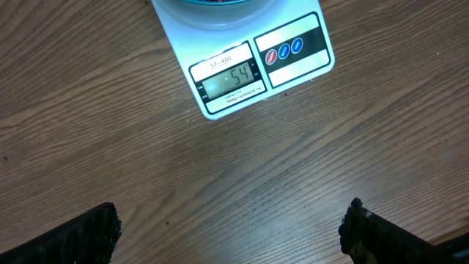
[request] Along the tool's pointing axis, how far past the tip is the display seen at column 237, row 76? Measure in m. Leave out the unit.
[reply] 0.182
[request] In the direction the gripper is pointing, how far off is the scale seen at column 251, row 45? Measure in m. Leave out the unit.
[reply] 0.188
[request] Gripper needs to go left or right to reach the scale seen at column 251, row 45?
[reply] right
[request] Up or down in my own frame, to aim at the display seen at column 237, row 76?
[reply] up
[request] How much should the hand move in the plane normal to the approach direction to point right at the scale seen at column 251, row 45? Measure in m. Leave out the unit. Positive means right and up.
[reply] (0.017, 0.046)
